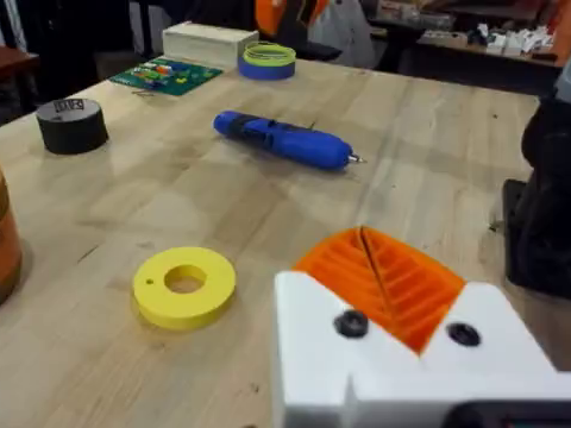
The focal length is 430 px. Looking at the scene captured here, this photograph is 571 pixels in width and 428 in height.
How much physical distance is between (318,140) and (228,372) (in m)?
0.329

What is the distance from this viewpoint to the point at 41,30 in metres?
1.989

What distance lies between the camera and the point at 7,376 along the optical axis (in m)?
0.301

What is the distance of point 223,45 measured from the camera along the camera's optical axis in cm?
90.0

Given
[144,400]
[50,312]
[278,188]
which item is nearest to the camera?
[144,400]

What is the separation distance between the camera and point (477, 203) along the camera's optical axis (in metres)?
0.536

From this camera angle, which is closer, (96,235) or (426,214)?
(96,235)

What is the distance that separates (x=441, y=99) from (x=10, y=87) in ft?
10.761

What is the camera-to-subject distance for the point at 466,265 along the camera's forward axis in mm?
442

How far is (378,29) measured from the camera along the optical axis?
175.6 centimetres

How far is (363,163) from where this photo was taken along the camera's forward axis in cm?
60.4

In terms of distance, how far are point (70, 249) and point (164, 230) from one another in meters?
0.094

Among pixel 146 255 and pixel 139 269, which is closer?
pixel 139 269

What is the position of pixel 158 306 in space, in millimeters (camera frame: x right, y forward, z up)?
(-103, 346, -75)

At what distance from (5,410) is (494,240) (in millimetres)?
469

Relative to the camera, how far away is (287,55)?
0.893m

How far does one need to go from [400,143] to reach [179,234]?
374mm

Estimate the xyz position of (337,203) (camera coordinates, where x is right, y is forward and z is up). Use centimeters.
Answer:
(6.0, 51.6, 1.2)

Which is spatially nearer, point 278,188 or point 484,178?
point 278,188

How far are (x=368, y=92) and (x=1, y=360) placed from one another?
2.391 ft

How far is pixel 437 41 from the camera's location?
1748 mm

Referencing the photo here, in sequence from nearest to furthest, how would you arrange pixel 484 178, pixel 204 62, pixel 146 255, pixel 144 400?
1. pixel 144 400
2. pixel 146 255
3. pixel 484 178
4. pixel 204 62

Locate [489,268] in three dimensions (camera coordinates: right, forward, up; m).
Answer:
(0.200, 0.442, -0.053)
